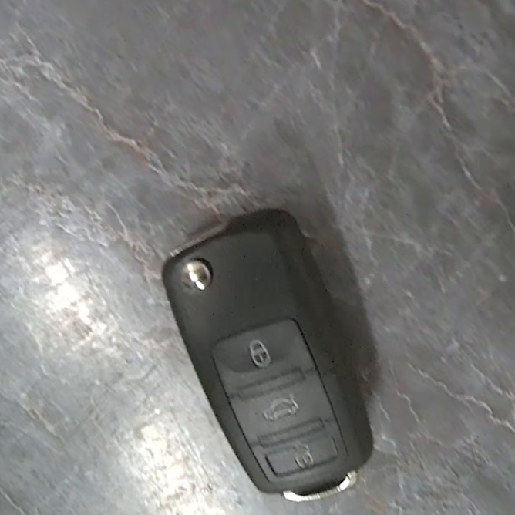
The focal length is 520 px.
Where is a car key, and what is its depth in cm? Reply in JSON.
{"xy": [245, 284], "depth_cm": 11.1}
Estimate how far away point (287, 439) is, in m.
0.12
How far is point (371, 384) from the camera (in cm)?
13.5
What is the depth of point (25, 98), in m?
0.12
